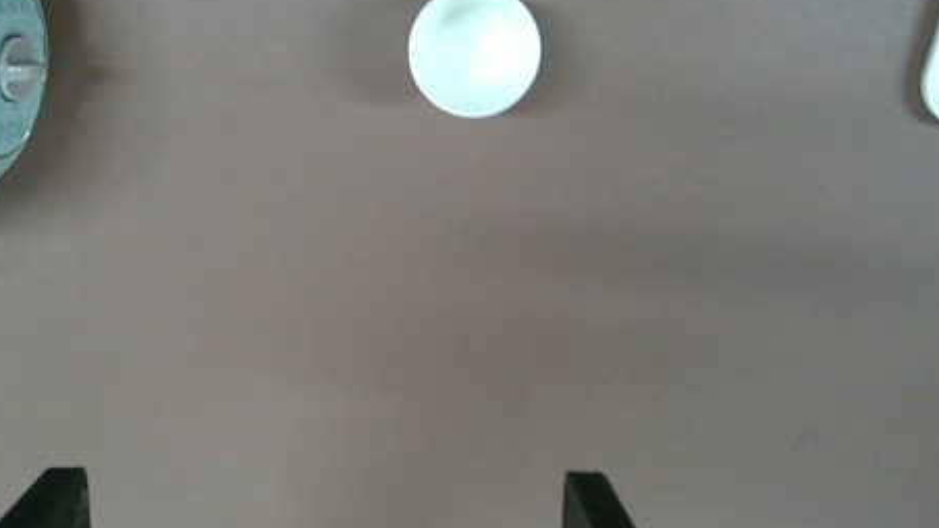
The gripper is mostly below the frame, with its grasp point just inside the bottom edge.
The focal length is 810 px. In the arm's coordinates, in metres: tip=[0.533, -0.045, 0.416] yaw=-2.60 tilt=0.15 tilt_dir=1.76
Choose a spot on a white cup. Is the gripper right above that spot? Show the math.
White cup: at (474, 46)
Where the gripper would land: (393, 160)
Offset right in the image ≈ 0.054 m
Offset up in the image ≈ 0.080 m
Image right, in the arm's axes = (cos(yaw), sin(yaw)) = (cos(-2.60), sin(-2.60)) = (-0.857, -0.516)
Image up, in the arm's axes = (-sin(yaw), cos(yaw)) = (0.516, -0.857)
Move = offset right · image right + offset up · image up = 0.054 · (-0.857, -0.516) + 0.080 · (0.516, -0.857) = (-0.005, -0.096) m
New position = tip + move = (0.533, -0.045) + (-0.005, -0.096) = (0.528, -0.141) m
Distance to move = √((-0.005)² + (-0.096)²) = 0.096 m
Lined up (within 0.02 m)? 0.096 ≥ 0.02, so no
